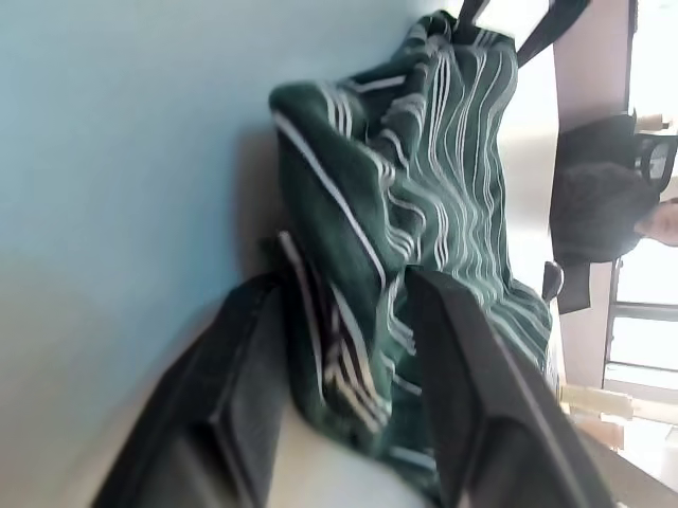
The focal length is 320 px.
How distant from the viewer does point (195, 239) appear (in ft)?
0.256

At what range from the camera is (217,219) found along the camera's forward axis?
82 millimetres

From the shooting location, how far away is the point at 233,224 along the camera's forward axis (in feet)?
0.278

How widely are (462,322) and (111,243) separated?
0.074 metres

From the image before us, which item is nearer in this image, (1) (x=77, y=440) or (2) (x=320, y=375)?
(1) (x=77, y=440)

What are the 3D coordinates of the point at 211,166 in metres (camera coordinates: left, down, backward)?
(0.033, -0.027, -0.082)

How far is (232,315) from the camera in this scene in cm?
6.9

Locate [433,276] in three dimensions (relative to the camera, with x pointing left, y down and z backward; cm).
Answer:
(-2.3, 0.1, -8.0)

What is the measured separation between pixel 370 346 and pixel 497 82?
0.171 meters

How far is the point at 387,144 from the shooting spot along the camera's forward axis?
112 mm

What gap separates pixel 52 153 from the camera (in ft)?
0.198

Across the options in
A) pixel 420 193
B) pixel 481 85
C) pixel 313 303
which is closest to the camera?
pixel 313 303

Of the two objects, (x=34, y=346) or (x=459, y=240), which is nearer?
(x=34, y=346)

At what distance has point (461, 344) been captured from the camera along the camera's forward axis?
0.205 ft

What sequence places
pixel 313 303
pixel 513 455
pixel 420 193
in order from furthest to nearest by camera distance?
pixel 420 193 → pixel 313 303 → pixel 513 455

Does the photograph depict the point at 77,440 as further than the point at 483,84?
No

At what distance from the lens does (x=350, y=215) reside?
0.251ft

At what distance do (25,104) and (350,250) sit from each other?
0.223 feet

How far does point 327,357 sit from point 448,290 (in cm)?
3.7

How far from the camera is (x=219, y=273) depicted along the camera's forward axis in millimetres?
82

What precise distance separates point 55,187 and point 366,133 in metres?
0.086

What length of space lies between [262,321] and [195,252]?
0.026m

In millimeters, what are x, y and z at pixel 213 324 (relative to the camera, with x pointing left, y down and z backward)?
(27, 11, -67)
